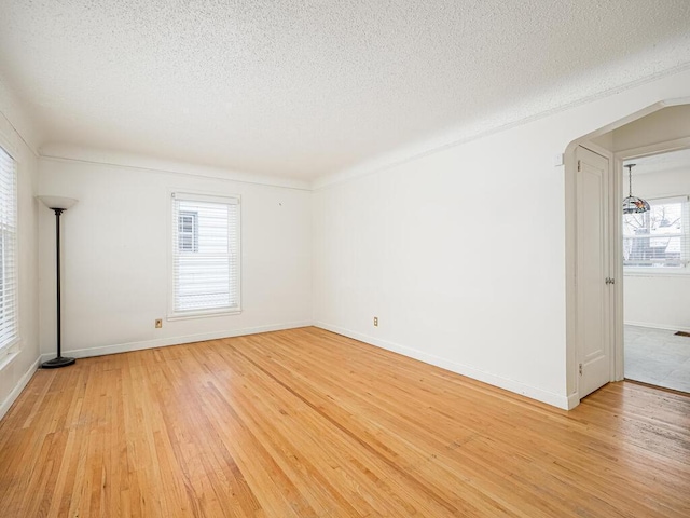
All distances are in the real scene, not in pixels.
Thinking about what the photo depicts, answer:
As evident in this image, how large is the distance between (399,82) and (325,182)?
10.1 feet

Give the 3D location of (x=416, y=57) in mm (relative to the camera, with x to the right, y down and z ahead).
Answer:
(484, -1356, 2299)

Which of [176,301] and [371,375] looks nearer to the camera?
[371,375]

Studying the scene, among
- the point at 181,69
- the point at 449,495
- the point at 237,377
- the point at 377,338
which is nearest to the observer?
the point at 449,495

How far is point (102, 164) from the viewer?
4.29 m

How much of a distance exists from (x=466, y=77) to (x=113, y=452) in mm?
3490

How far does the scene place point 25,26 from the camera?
6.48 feet

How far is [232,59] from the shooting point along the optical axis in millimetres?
2314

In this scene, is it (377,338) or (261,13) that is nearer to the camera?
(261,13)

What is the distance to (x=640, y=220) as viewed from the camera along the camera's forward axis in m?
6.08

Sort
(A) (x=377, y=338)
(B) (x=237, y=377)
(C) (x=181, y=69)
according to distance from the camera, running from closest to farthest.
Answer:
(C) (x=181, y=69)
(B) (x=237, y=377)
(A) (x=377, y=338)

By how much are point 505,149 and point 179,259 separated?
14.1ft

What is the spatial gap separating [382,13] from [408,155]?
90.2 inches

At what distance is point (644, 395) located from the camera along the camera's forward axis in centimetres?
295

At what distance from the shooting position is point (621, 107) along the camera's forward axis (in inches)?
95.3

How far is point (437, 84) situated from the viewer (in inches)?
105

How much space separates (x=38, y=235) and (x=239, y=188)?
2.48m

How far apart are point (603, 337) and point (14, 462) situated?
179 inches

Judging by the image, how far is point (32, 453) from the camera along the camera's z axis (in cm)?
210

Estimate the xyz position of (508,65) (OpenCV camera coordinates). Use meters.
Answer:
(1.14, -1.35, 2.37)

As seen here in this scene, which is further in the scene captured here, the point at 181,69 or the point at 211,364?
the point at 211,364

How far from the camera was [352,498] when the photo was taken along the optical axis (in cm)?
171

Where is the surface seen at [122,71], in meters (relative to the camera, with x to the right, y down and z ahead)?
(-1.61, -1.35, 2.46)
